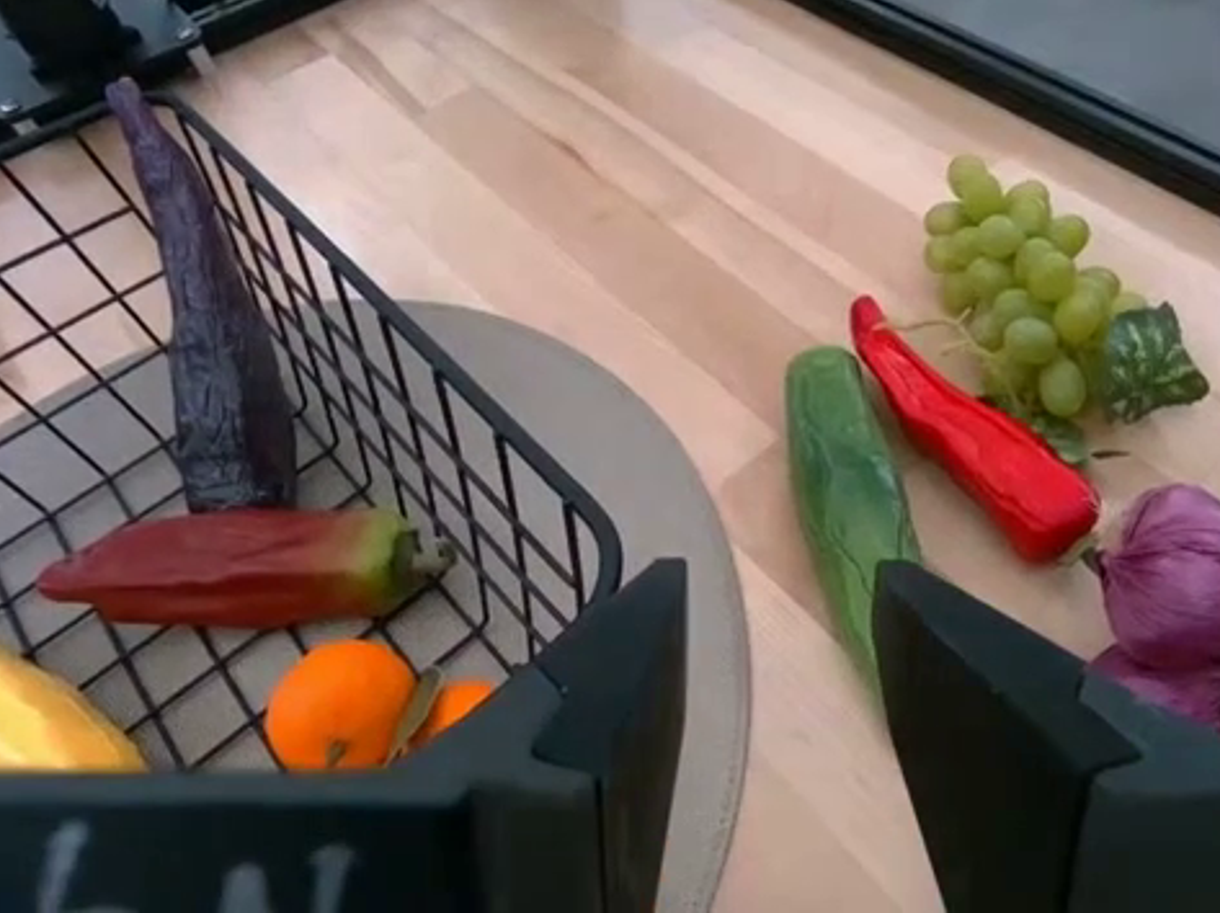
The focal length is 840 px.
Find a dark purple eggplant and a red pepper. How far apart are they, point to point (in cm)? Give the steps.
Dark purple eggplant: at (233, 408), depth: about 29.6 cm
Red pepper: at (1040, 501), depth: about 29.1 cm
Offset across the image: about 28.7 cm
Depth offset = 29.6 - 29.1 = 0.5 cm
Distance = sqrt(offset across the image^2 + depth offset^2) = sqrt(28.7^2 + 0.5^2) = 28.7 cm
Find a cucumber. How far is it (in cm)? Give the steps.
Pixel: (847, 475)
Edges: (802, 530), (907, 503)
Size in the image = sqrt((907 - 802)^2 + (530 - 503)^2) = 108 px
Actual size: about 3.8 cm
Distance = focal length * actual size / size in the image = 840 * 3.8 / 108 = 29.6 cm
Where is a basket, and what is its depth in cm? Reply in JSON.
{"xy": [37, 514], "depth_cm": 34.6}
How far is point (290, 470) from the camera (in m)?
0.32
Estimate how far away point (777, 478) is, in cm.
33.5
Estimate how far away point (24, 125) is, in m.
0.49
